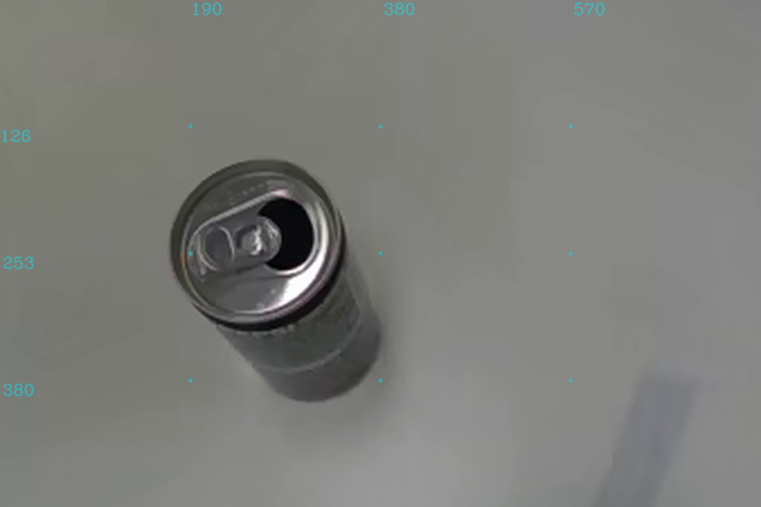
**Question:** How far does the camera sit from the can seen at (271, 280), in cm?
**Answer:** About 25.8 cm.

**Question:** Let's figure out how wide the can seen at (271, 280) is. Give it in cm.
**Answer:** About 4.5 cm.

